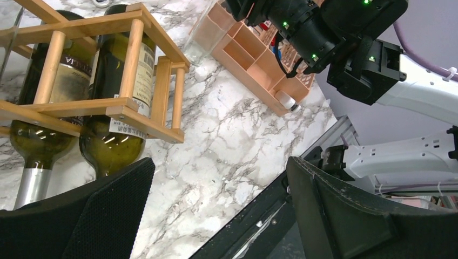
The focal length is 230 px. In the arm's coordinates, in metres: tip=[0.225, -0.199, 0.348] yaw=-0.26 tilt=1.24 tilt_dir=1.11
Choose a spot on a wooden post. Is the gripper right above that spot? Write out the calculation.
Wooden post: pixel (129, 73)
Going straight down, the gripper lands at: (131, 192)
Offset right in the image ≈ -0.052 m
Offset up in the image ≈ 0.102 m
Image right, in the arm's axes = (cos(yaw), sin(yaw)) = (cos(-0.26), sin(-0.26)) = (0.966, -0.257)
Image up, in the arm's axes = (-sin(yaw), cos(yaw)) = (0.257, 0.966)
Move = offset right · image right + offset up · image up = -0.052 · (0.966, -0.257) + 0.102 · (0.257, 0.966) = (-0.024, 0.112) m
Target = tip + move = (0.225, -0.199) + (-0.024, 0.112) = (0.201, -0.087) m
Distance to move = √((-0.024)² + 0.112²) = 0.115 m
Lined up (within 0.02 m)? 0.115 ≥ 0.02, so no
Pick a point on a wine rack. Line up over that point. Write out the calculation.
Wine rack: pixel (42, 113)
Going straight down, the gripper lands at: (131, 192)
Offset right in the image ≈ -0.124 m
Offset up in the image ≈ 0.067 m
Image right, in the arm's axes = (cos(yaw), sin(yaw)) = (cos(-0.26), sin(-0.26)) = (0.966, -0.257)
Image up, in the arm's axes = (-sin(yaw), cos(yaw)) = (0.257, 0.966)
Move = offset right · image right + offset up · image up = -0.124 · (0.966, -0.257) + 0.067 · (0.257, 0.966) = (-0.103, 0.097) m
Target = tip + move = (0.225, -0.199) + (-0.103, 0.097) = (0.122, -0.102) m
Distance to move = √((-0.103)² + 0.097²) = 0.141 m
Lined up already (within 0.02 m)? 0.141 ≥ 0.02, so no
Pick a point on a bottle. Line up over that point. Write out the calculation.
Bottle: pixel (112, 140)
Going straight down, the gripper lands at: (131, 192)
Offset right in the image ≈ -0.055 m
Offset up in the image ≈ 0.046 m
Image right, in the arm's axes = (cos(yaw), sin(yaw)) = (cos(-0.26), sin(-0.26)) = (0.966, -0.257)
Image up, in the arm's axes = (-sin(yaw), cos(yaw)) = (0.257, 0.966)
Move = offset right · image right + offset up · image up = -0.055 · (0.966, -0.257) + 0.046 · (0.257, 0.966) = (-0.041, 0.059) m
Target = tip + move = (0.225, -0.199) + (-0.041, 0.059) = (0.184, -0.140) m
Distance to move = √((-0.041)² + 0.059²) = 0.072 m
Lined up already (within 0.02 m)? 0.072 ≥ 0.02, so no
